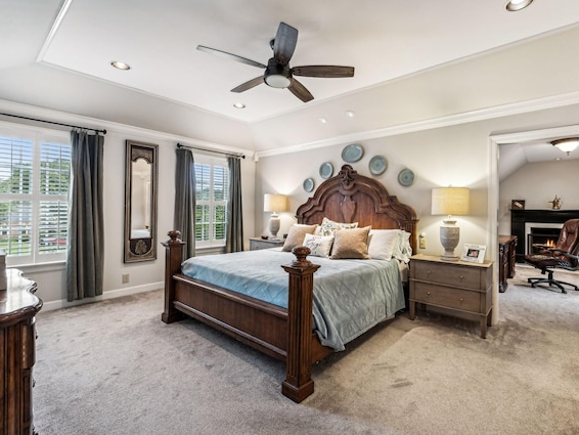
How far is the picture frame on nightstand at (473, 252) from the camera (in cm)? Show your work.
Endpoints: (463, 251), (485, 254)
Physical size ≈ 24.6 cm
Size in the image = √((485 - 463)² + (254 - 251)²) = 22 px
Focal length ≈ 290 px
Depth = focal length · physical size / size in the image = 290 · 24.6 / 22 = 324.3 cm
